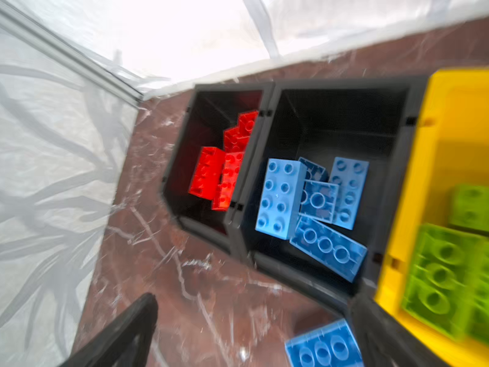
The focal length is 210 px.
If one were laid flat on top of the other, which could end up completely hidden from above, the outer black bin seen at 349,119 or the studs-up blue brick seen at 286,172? the studs-up blue brick
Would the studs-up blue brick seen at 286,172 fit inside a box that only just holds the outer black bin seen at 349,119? yes
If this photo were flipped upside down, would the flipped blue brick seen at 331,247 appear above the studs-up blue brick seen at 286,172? yes
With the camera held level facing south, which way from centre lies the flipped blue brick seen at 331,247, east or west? west
